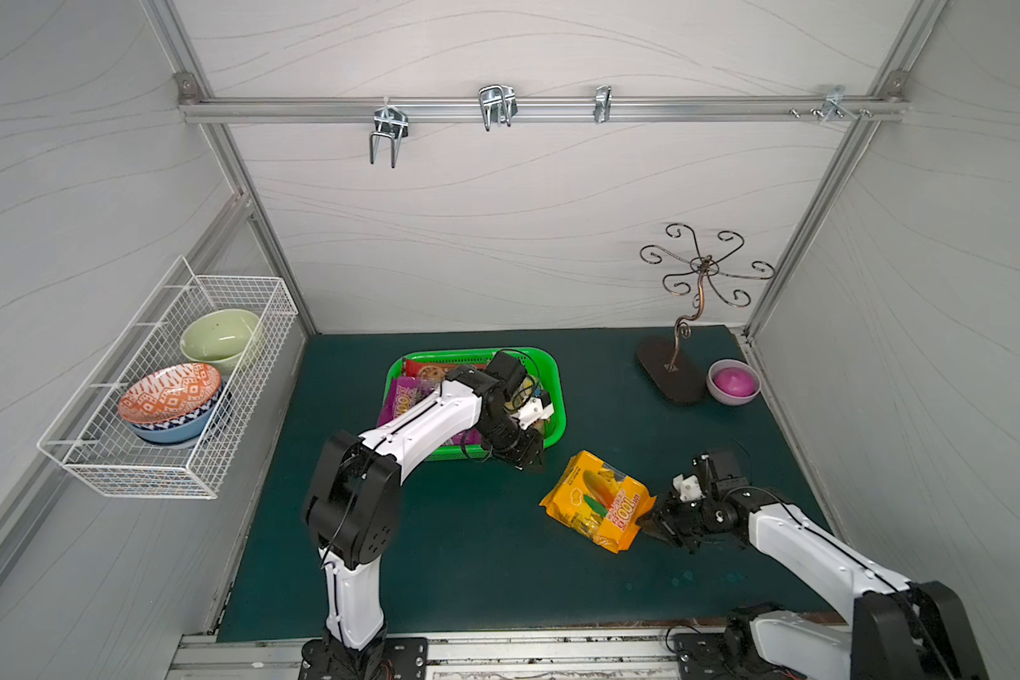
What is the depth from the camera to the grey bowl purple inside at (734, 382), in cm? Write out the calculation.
Physical size ≈ 12.4 cm
Edge pixels: (706, 382), (761, 382)
Apparent size = 761 - 706 = 55 px
Focal length ≈ 460 px
Distance from the camera = focal length × physical size / apparent size = 460 × 12.4 / 55 = 103.7 cm
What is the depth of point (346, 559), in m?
0.512
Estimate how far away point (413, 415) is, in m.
0.578
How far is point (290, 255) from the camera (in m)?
1.089
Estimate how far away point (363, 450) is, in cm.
52.6
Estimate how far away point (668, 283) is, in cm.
86.1
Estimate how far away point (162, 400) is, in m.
0.642
